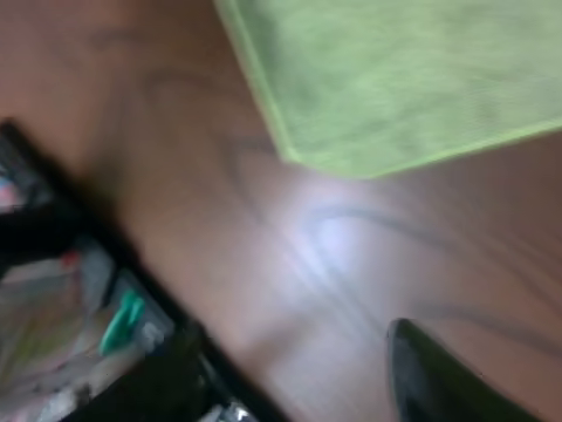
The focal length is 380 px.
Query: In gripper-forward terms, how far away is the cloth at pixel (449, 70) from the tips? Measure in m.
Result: 0.159m.
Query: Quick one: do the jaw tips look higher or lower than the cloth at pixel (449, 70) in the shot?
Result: Lower.
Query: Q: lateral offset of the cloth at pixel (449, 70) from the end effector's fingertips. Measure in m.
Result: Right by 0.089m.
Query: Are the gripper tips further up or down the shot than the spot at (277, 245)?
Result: Down.
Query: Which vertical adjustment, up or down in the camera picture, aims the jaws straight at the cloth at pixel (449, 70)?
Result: Up.
